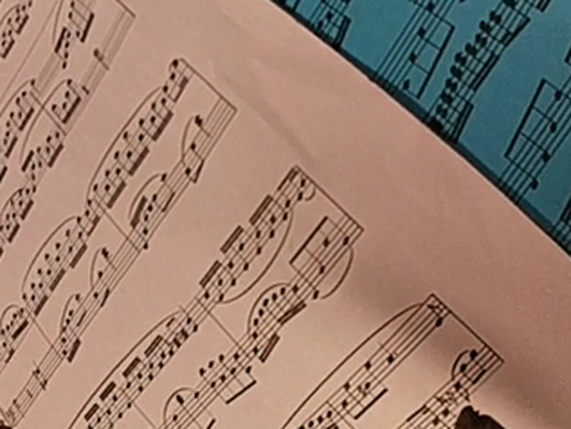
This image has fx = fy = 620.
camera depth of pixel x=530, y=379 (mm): 134
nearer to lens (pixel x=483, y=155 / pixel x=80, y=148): pixel x=483, y=155
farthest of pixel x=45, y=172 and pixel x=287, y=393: pixel x=45, y=172
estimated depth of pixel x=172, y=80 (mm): 168
